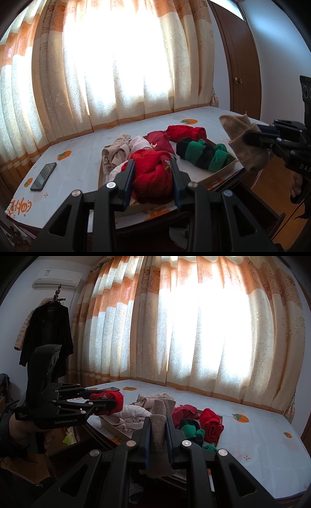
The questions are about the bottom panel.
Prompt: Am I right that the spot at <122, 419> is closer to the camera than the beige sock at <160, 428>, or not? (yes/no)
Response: no

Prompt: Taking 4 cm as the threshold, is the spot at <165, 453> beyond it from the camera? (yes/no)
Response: yes

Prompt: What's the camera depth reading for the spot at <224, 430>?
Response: 31.6 cm

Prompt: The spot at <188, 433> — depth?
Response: 23.8 cm

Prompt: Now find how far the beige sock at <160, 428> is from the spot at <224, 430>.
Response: 31.3 cm

